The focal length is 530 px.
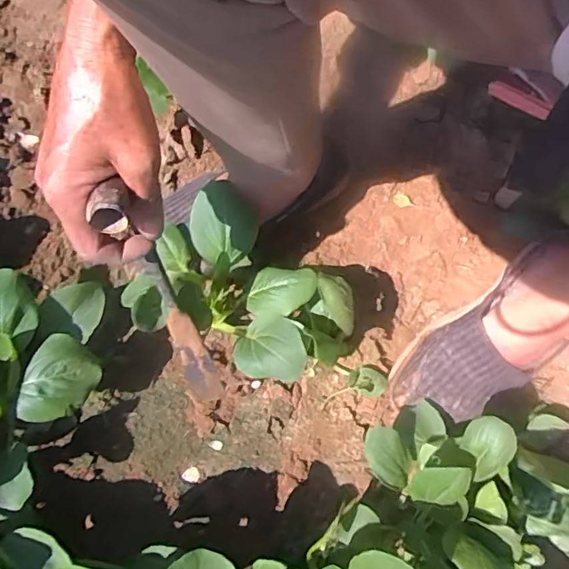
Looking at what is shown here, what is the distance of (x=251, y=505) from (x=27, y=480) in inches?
7.42

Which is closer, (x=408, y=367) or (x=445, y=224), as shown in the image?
(x=408, y=367)

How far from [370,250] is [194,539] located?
319 mm

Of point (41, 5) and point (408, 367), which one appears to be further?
point (41, 5)

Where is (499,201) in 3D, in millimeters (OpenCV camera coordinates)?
(233, -90, 567)

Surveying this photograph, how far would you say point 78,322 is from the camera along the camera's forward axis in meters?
0.48

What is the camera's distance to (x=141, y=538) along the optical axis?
0.47m

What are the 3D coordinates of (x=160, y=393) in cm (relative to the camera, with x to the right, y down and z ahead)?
(-11.8, 10.3, 50.9)

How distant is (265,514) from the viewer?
48.1 centimetres

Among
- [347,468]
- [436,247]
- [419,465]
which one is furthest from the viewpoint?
[436,247]

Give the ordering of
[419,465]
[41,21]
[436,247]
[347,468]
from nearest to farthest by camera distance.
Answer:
1. [419,465]
2. [347,468]
3. [436,247]
4. [41,21]

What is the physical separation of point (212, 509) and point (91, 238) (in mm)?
284

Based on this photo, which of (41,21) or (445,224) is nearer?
(445,224)

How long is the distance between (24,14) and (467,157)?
0.55 meters

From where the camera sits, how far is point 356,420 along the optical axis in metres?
0.51

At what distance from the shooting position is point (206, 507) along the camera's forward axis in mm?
477

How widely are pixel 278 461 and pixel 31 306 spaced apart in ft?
0.85

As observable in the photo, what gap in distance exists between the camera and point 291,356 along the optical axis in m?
0.43

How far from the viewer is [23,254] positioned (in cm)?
53.3

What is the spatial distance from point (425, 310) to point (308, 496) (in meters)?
0.21

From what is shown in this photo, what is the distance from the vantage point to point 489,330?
46.5 cm

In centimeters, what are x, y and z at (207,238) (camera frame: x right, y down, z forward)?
(-6.8, -4.1, 46.6)

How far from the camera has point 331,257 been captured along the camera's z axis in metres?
0.55
